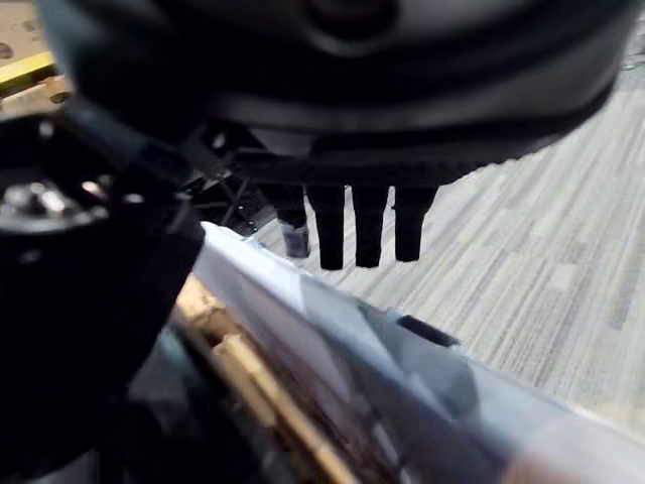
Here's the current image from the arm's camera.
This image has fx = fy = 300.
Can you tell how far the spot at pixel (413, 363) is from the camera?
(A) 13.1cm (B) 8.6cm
B
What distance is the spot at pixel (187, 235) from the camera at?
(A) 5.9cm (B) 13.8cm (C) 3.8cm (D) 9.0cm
D
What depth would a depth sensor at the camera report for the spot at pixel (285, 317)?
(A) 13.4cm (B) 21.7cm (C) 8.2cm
A
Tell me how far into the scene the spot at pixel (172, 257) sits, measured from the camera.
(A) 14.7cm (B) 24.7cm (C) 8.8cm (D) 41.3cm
C
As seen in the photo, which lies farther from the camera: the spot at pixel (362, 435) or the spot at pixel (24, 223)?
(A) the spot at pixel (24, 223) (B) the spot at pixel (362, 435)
B
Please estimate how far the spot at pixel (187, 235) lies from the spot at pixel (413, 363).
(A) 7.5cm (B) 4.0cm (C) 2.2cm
A
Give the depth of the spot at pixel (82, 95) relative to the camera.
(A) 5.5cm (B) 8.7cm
A
